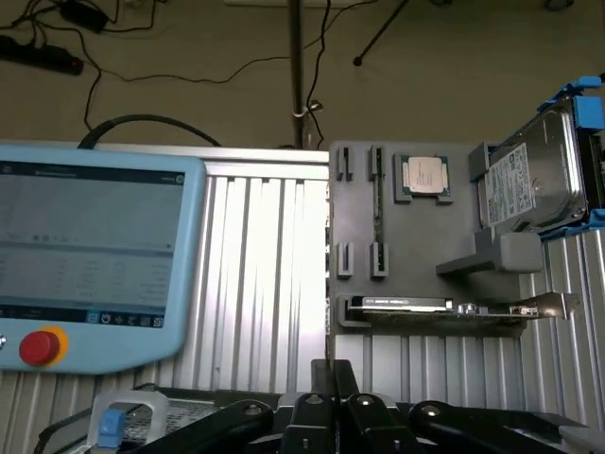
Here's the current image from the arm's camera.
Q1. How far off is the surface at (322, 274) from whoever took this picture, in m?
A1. About 0.406 meters.

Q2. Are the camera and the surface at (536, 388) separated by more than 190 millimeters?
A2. Yep.

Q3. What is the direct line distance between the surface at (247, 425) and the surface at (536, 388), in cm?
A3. About 40.4 centimeters.

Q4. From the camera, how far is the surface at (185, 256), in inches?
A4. About 14.8 inches.

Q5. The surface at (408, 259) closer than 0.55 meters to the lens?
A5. Yep.

